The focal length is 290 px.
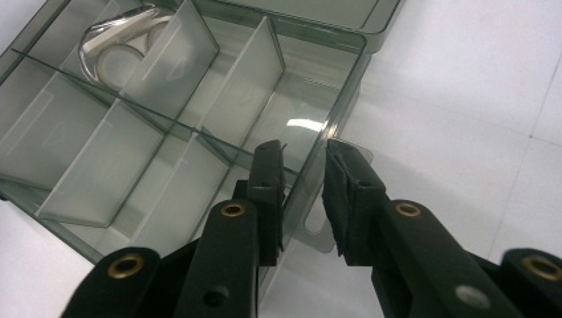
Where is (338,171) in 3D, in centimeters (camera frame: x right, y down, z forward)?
(1.7, 0.4, 8.4)

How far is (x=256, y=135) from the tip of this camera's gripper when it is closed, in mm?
55

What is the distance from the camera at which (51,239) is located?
16.5 centimetres

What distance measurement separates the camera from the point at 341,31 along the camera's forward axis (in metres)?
0.117

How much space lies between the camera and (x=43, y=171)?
162mm

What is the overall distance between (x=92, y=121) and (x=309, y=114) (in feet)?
0.438

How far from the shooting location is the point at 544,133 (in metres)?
0.129

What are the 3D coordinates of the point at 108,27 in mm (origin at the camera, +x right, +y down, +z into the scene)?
(-91, -70, 151)

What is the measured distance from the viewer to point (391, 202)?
74mm

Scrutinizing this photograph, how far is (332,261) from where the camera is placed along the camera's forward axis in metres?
0.129

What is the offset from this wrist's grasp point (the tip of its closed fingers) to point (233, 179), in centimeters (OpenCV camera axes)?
(-3.3, 0.4, 3.9)

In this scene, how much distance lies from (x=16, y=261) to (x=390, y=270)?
0.206m

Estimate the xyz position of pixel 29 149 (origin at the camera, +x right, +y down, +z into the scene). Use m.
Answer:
(-0.134, -0.005, 0.152)

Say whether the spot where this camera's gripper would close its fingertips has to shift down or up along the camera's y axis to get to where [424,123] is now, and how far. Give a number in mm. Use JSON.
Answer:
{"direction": "up", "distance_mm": 24}

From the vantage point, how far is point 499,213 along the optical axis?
122 millimetres

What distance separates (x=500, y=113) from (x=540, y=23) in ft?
0.186

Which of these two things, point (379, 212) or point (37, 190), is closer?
point (379, 212)

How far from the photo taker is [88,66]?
147 mm

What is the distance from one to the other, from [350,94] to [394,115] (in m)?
0.058

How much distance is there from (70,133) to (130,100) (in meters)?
0.059

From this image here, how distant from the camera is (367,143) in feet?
0.475

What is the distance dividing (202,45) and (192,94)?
29 millimetres

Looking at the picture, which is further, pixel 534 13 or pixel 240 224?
pixel 534 13

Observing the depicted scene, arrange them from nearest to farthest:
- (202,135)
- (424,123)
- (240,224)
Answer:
(240,224) < (202,135) < (424,123)

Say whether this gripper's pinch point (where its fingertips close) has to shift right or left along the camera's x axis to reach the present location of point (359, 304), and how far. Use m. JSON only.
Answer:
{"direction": "right", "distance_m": 0.025}

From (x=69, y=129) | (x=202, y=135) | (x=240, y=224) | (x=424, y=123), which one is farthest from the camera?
(x=69, y=129)

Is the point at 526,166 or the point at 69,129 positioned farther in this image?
the point at 69,129
